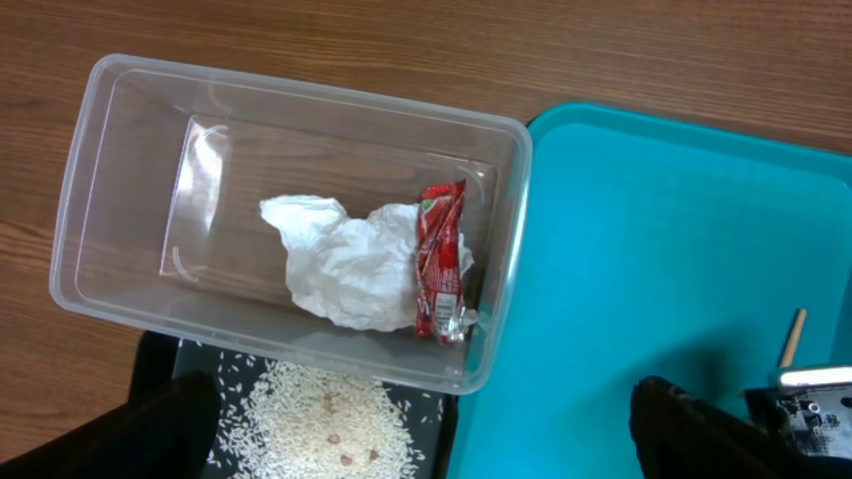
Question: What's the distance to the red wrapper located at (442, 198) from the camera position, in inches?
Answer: 14.2 in.

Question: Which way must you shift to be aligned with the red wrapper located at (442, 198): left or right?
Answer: Right.

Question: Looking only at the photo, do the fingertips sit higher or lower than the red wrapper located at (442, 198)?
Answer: Lower.

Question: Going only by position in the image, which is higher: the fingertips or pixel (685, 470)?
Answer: The fingertips.

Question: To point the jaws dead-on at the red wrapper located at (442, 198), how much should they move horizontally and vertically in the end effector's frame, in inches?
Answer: Right: 0.5 in; down: 2.2 in.

